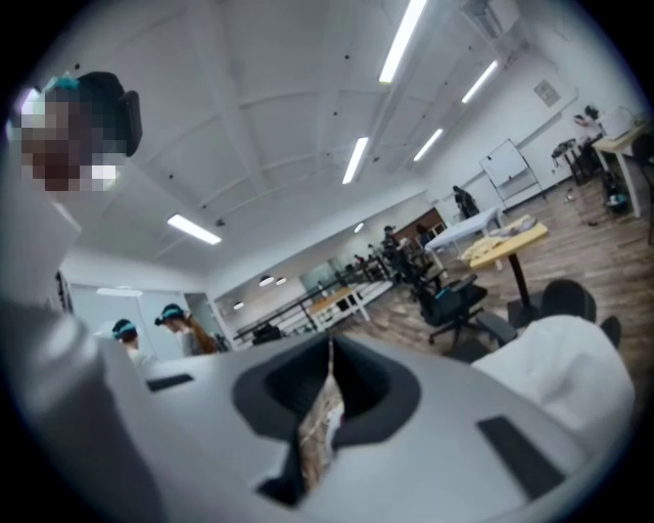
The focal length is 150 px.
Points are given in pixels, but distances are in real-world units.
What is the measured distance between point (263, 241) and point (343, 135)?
3340mm

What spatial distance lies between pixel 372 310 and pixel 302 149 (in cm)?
401.3

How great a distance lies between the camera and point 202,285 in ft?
10.82

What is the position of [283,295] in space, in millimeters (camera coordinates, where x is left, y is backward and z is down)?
(2017, -6023, 1607)

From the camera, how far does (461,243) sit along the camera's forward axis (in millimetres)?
3670

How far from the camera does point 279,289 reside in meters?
6.04

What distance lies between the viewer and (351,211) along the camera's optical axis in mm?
4541

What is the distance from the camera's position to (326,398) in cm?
148.5

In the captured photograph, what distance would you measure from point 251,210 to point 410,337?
4589 mm

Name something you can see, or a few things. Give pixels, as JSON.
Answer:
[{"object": "clothing", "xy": [557, 379]}]

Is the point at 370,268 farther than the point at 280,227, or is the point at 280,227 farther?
the point at 370,268

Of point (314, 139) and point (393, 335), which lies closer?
point (393, 335)

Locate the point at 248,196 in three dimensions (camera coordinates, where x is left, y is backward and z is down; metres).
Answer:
(2.111, -3.439, -1.508)

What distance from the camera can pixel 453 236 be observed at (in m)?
2.04

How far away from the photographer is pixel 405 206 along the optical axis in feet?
18.89

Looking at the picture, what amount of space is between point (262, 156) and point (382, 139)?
2951 mm

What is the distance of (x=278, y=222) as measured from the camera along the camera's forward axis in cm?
413.9
